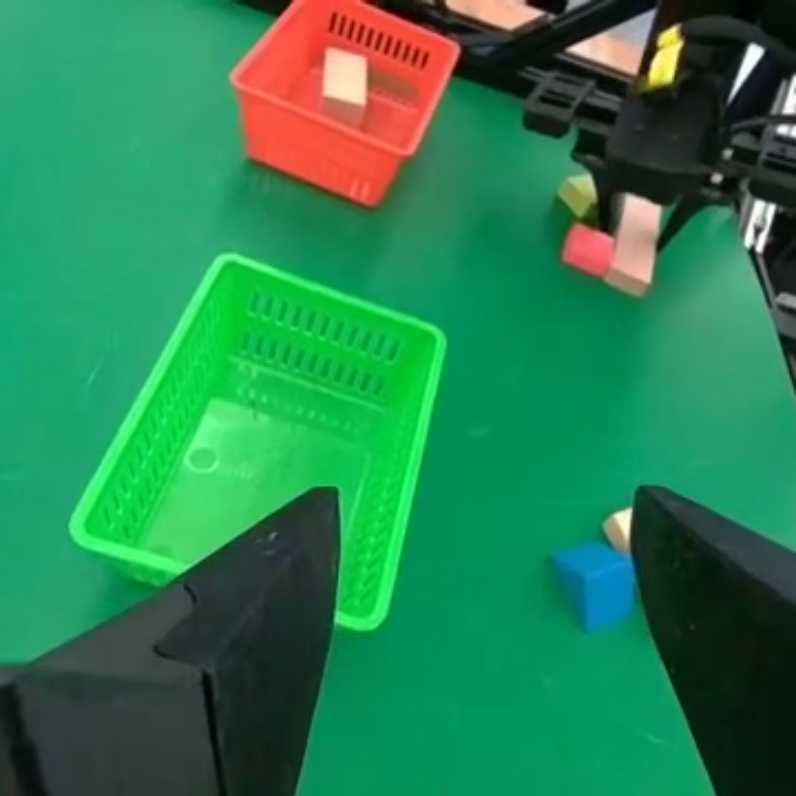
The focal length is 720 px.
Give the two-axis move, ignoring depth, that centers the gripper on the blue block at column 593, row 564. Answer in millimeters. right: 71; down: 131
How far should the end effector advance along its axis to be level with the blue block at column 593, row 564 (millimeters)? 195
